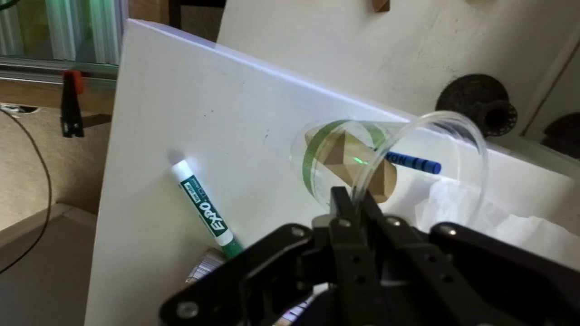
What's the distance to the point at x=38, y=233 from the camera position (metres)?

Somewhere near 1.471 m.

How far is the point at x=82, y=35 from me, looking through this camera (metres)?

The point at x=82, y=35 sits about 0.521 m away.

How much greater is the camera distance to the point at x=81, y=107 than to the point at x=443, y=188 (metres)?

0.278 m more distance.

